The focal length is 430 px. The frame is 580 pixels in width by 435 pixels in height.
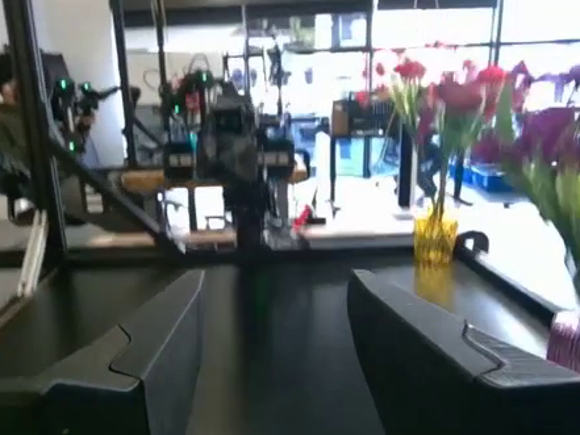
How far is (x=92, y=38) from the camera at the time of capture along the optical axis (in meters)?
3.587

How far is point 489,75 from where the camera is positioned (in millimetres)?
426

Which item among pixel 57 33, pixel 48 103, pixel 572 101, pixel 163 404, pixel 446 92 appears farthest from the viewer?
pixel 57 33

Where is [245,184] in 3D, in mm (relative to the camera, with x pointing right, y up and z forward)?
(-77, 56, 722)

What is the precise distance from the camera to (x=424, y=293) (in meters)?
0.630

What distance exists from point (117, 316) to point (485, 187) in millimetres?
4664

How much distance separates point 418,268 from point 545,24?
189.28 inches

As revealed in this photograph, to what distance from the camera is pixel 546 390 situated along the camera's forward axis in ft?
0.170

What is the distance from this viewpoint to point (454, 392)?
0.222 feet

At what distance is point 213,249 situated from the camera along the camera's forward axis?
76.6cm

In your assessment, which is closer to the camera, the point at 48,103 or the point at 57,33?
the point at 48,103

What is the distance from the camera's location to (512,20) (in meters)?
4.462

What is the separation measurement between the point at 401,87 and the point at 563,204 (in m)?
0.361

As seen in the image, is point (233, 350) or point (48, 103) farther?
point (48, 103)

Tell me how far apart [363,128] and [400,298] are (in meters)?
4.021

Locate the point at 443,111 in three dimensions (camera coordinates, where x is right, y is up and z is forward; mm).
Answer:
(154, 107, 449)

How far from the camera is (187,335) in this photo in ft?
0.257

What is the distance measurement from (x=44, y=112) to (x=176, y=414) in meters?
0.745

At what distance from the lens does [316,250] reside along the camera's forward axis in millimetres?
775

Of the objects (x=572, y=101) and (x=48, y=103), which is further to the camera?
(x=48, y=103)

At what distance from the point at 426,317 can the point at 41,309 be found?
2.096 ft

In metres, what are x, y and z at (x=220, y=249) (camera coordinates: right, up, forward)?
(-0.129, -0.058, 0.775)

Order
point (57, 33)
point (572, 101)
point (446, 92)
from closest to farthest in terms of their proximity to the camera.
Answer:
point (572, 101) < point (446, 92) < point (57, 33)
